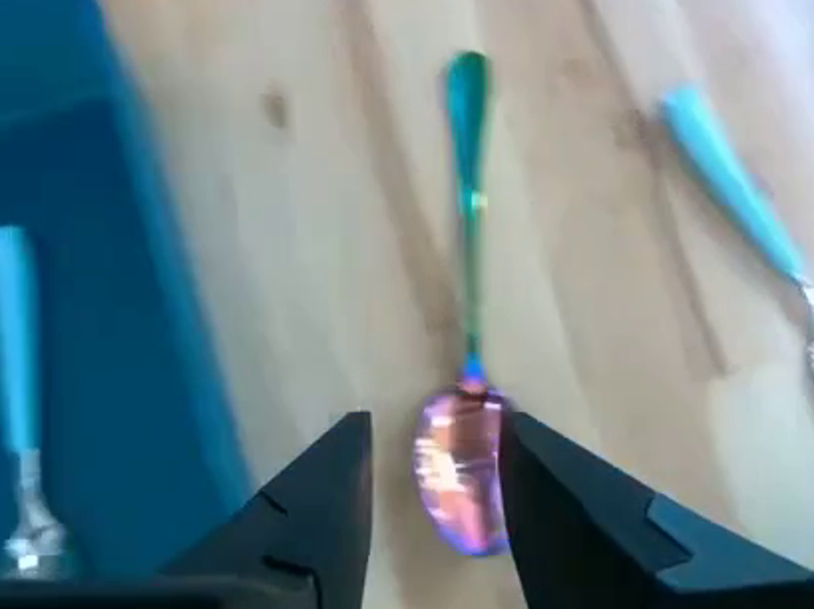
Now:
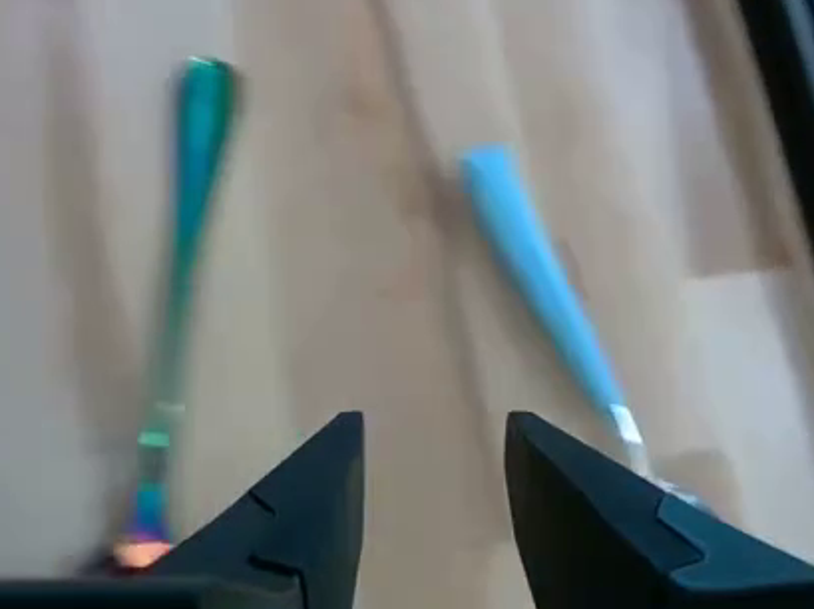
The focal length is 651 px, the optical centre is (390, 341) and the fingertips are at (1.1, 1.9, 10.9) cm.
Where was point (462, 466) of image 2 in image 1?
[680, 328]
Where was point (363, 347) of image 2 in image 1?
[599, 248]
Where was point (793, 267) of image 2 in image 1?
out of view
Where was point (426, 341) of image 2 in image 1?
[644, 239]
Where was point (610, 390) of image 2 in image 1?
[792, 263]
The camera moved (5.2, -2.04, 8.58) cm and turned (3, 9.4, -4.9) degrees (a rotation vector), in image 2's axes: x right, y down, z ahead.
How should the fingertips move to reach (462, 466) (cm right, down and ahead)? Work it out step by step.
Same point in image 1: (680, 328)
Lens distortion: small
With the camera's turn undone = (680, 328) rotated by (-3, -9.4, 4.9) degrees = (559, 381)
Disparity in x = 559 - 462 = 97 px
Pixels from centre = 559 - 390 = 169 px
Depth = (focal length * move right - pixels from centre * move ahead) / disparity = (651 * 5.2 - 169 * 8.58) / 97 = (3385.2 - 1450.02) / 97 = 1935.18 / 97 = 20.0 cm
Right of the camera = (x - centre x) * depth / focal length = (462 - 390) * 20.0 / 651 = 2.2 cm
Down from the camera = (y - centre y) * depth / focal length = (466 - 341) * 20.0 / 651 = 3.8 cm
Offset = (right, down, depth) - fingertips = (2.2, 3.8, 20.0) - (1.1, 1.9, 10.9) = (1.1, 1.9, 9.1) cm
Between the fingers? no
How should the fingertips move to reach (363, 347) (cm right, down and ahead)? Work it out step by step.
Same point in image 1: (599, 248)
Lens distortion: small
With the camera's turn undone = (599, 248) rotated by (-3, -9.4, 4.9) degrees = (491, 298)
Disparity in x = 491 - 363 = 128 px
Pixels from centre = 491 - 390 = 101 px
Depth = (focal length * move right - pixels from centre * move ahead) / disparity = (651 * 5.2 - 101 * 8.58) / 128 = (3385.2 - 866.58) / 128 = 2518.62 / 128 = 19.7 cm
Right of the camera = (x - centre x) * depth / focal length = (363 - 390) * 19.7 / 651 = -0.8 cm
Down from the camera = (y - centre y) * depth / focal length = (347 - 341) * 19.7 / 651 = 0.2 cm
Offset = (right, down, depth) - fingertips = (-0.8, 0.2, 19.7) - (1.1, 1.9, 10.9) = (-1.9, -1.7, 8.8) cm
Between the fingers? no
